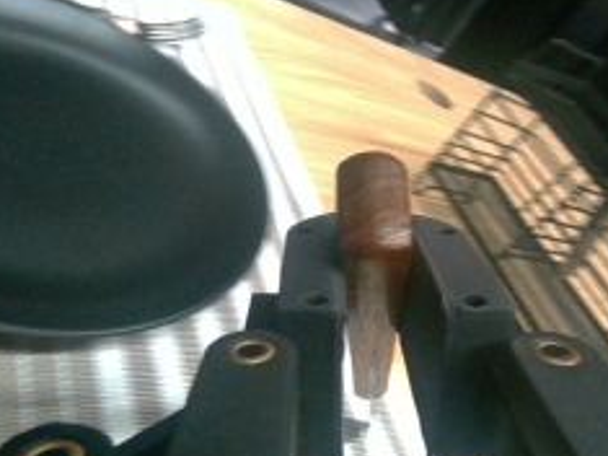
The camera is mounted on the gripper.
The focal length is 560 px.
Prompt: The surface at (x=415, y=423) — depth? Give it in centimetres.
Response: 27.3 centimetres

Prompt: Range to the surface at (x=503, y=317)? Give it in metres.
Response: 0.075 metres

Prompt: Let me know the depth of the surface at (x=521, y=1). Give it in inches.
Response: 58.8 inches

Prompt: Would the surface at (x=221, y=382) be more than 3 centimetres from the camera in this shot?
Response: yes

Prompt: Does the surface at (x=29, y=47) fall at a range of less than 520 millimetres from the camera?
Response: yes

